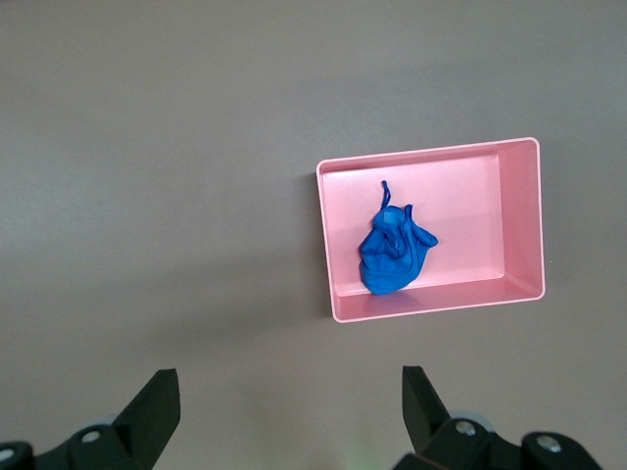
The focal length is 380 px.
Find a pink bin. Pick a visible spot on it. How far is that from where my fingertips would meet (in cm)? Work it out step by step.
Where the fingertips would meet: pixel (290, 374), depth ≈ 16.4 cm
Pink bin: pixel (473, 195), depth ≈ 63.7 cm
Ahead = object depth − fingertip depth = 63.7 − 16.4 = 47.3 cm
Right of the fingertips ≈ 27.7 cm
Down from the fingertips ≈ -12.9 cm
Total distance = √(ahead² + right² + down²) = √(47.3² + 27.7² + (-12.9)²) = 56.3 cm
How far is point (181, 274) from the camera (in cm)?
65.6
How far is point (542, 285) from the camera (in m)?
0.565
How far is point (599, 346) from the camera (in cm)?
67.9
